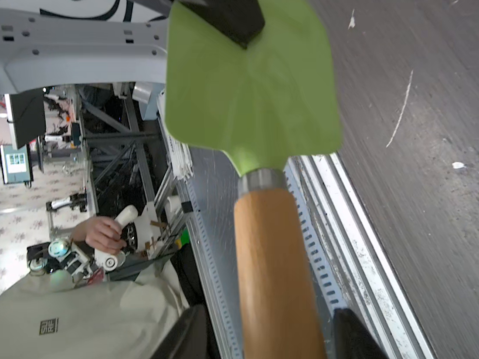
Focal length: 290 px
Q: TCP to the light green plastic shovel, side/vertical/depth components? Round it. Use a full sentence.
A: I can touch the light green plastic shovel with my fingertips by moving 0 inches left, 2 inches up and 2 inches forward.
